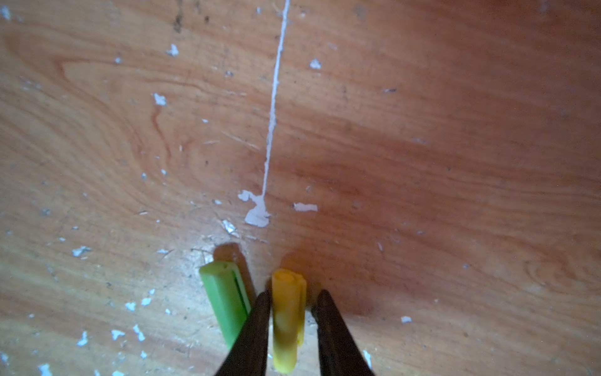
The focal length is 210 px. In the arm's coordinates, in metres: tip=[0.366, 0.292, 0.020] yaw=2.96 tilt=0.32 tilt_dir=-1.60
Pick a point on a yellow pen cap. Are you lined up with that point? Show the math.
Yellow pen cap: at (288, 312)
Where the gripper would land: (291, 302)
Error right in the picture ~ 0.000 m
Error up in the picture ~ 0.001 m
Picture right, in the arm's axes = (cos(yaw), sin(yaw)) = (cos(2.96), sin(2.96)) = (-0.984, 0.181)
Picture up, in the arm's axes = (-sin(yaw), cos(yaw)) = (-0.181, -0.984)
Move = error right * picture right + error up * picture up = 0.000 * (-0.984, 0.181) + 0.001 * (-0.181, -0.984) = (0.000, -0.001) m
New position = tip + move = (0.366, 0.292) + (0.000, -0.001) = (0.366, 0.291) m
Distance to move = sqrt(0.000**2 + (-0.001)**2) = 0.001 m
Lined up (within 0.02 m)? 0.001 < 0.02, so yes
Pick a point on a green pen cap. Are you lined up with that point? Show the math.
Green pen cap: at (224, 300)
Where the gripper would land: (291, 302)
Error right in the picture ~ -0.027 m
Error up in the picture ~ 0.005 m
Picture right, in the arm's axes = (cos(yaw), sin(yaw)) = (cos(2.96), sin(2.96)) = (-0.984, 0.181)
Picture up, in the arm's axes = (-sin(yaw), cos(yaw)) = (-0.181, -0.984)
Move = error right * picture right + error up * picture up = -0.027 * (-0.984, 0.181) + 0.005 * (-0.181, -0.984) = (0.026, -0.010) m
New position = tip + move = (0.366, 0.292) + (0.026, -0.010) = (0.392, 0.282) m
Distance to move = sqrt(0.026**2 + (-0.010)**2) = 0.028 m
Lined up (within 0.02 m)? 0.028 >= 0.02, so no
